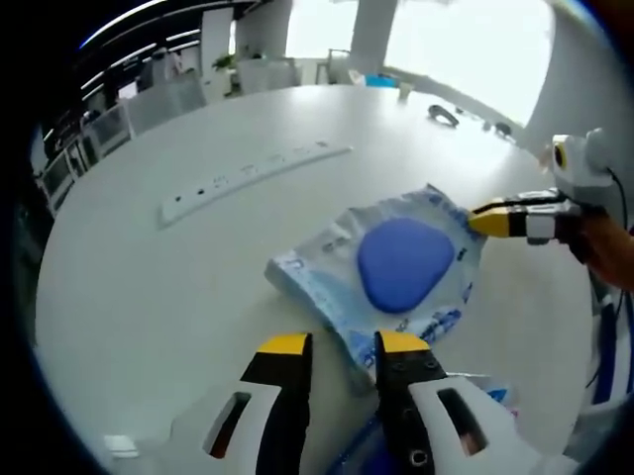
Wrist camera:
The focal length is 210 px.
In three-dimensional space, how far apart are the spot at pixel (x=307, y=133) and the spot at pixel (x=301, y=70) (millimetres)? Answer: That's roughly 3067 mm.
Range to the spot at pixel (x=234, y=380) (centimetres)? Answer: Depth: 10.7 cm.
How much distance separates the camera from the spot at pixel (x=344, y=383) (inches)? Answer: 4.6 in from the camera.
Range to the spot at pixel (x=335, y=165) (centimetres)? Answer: I'd say 27.7 cm.
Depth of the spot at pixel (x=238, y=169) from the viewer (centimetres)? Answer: The spot at pixel (x=238, y=169) sits about 25.1 cm away.
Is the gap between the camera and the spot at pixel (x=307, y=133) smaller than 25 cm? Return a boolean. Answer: false
